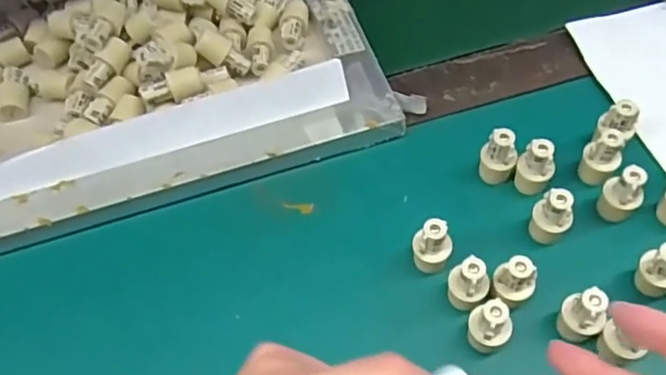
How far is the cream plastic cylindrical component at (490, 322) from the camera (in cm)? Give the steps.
Edge pixels: (489, 299), (489, 353)
Real span ≈ 3.1 cm
Span in pixels = 353 - 299 = 54 px
Focal length ≈ 590 px
Distance = focal length * real span / span in pixels = 590 * 3.1 / 54 = 33.9 cm
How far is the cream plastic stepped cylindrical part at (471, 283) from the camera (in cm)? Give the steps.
Edge pixels: (470, 255), (469, 311)
Real span ≈ 3.3 cm
Span in pixels = sqrt((470 - 469)^2 + (311 - 255)^2) = 56 px
Distance = focal length * real span / span in pixels = 590 * 3.3 / 56 = 34.8 cm
